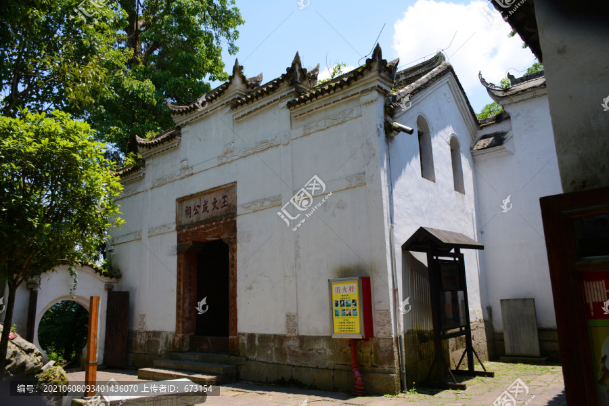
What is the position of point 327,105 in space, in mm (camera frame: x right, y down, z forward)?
(472, -1978, 8578)

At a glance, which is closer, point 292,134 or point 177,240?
point 292,134

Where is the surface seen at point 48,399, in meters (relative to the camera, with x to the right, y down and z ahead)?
(-3.95, 3.04, 6.55)

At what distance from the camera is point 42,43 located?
987 cm

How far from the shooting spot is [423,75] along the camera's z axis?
986cm

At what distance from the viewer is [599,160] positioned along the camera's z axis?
2863 millimetres

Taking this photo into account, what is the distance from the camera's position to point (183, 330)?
10930 millimetres

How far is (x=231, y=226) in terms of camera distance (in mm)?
10148

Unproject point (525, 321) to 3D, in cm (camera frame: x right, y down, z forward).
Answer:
(527, 282, 1011)

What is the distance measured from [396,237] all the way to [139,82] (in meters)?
11.8

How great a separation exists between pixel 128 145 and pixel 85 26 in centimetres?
695

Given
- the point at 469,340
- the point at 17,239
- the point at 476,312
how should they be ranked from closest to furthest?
the point at 17,239 < the point at 469,340 < the point at 476,312

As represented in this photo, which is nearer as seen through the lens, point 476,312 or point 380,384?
point 380,384

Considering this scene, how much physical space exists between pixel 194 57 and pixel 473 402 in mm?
15623

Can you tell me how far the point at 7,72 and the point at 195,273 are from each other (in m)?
6.35

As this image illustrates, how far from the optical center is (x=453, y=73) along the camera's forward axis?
35.3 feet

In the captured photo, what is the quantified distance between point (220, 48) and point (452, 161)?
12095mm

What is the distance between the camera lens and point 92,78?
9383 millimetres

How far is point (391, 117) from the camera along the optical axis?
8.15 m

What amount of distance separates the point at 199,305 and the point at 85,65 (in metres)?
6.58

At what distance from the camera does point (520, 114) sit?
36.7 feet

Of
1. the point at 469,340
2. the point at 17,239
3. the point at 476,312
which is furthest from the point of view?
the point at 476,312

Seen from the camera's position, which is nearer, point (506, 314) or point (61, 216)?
point (61, 216)
